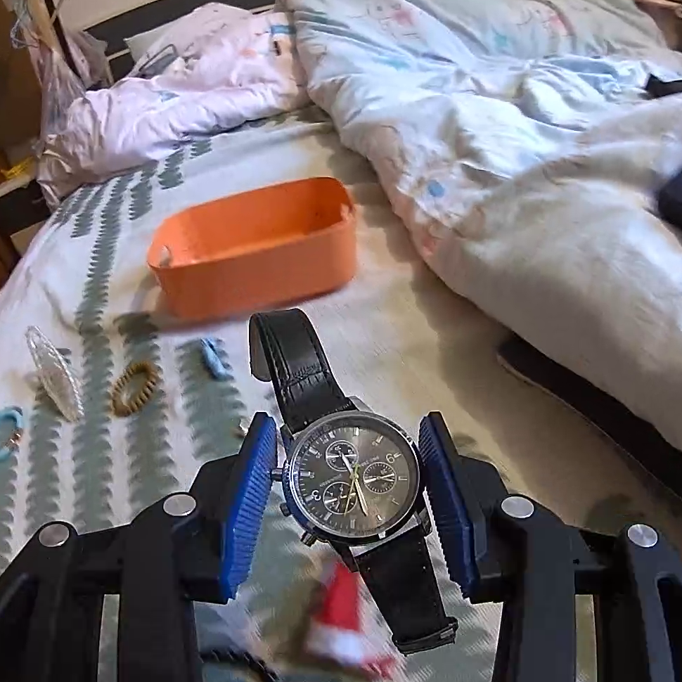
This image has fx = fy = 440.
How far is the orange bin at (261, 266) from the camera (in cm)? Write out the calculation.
Actual size ≈ 18.4 cm
Opposite edges: (155, 275), (354, 225)
Apparent size = sqrt((354 - 155)^2 + (275 - 225)^2) = 205 px
Distance from the camera = focal length * actual size / apparent size = 440 * 18.4 / 205 = 39.5 cm
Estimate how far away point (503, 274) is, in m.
0.300
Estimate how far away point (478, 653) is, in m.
0.166
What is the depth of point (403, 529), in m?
0.106
